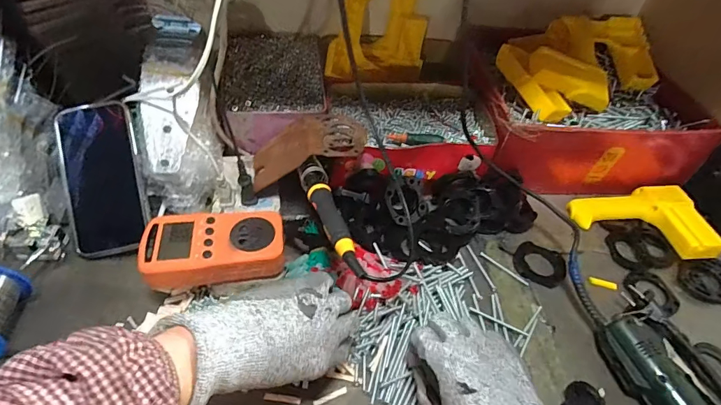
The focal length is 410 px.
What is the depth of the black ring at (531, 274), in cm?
48.8
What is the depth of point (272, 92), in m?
0.56
